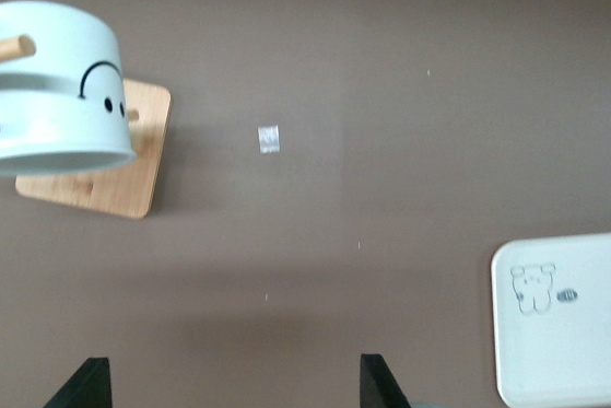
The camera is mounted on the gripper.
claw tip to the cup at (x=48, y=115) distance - 0.172 meters.
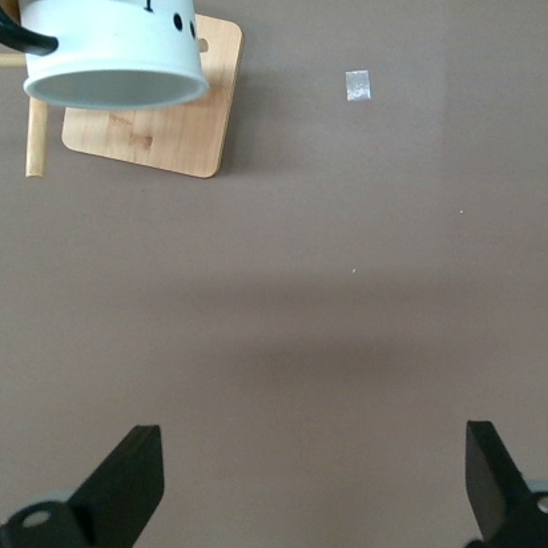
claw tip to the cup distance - 0.216 meters.
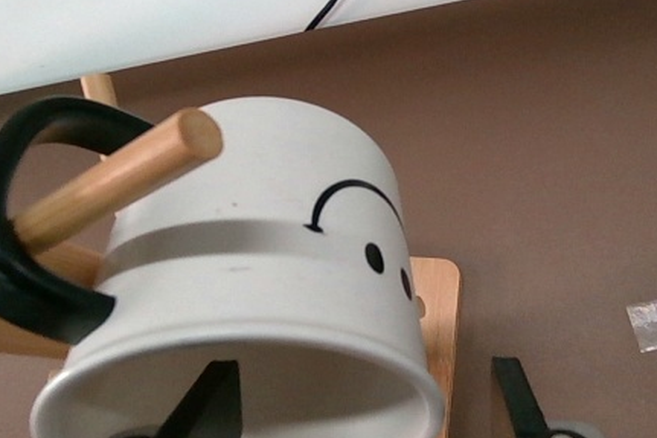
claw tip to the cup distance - 0.056 meters.
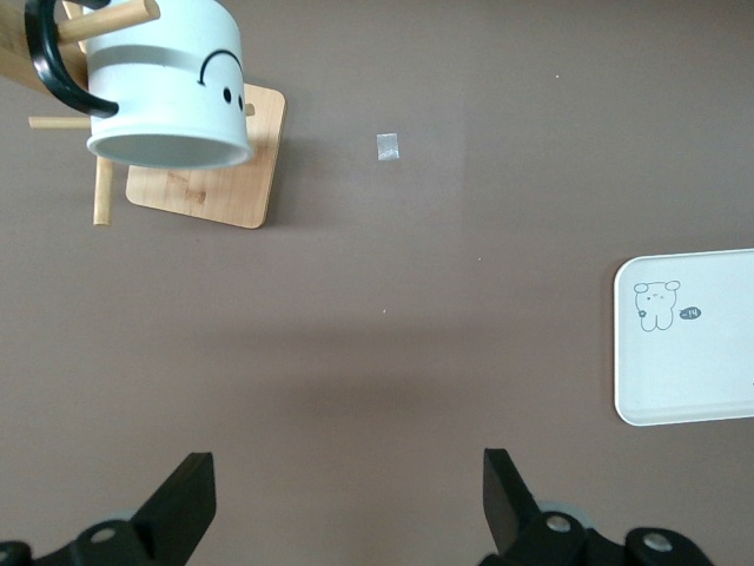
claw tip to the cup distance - 0.221 meters.
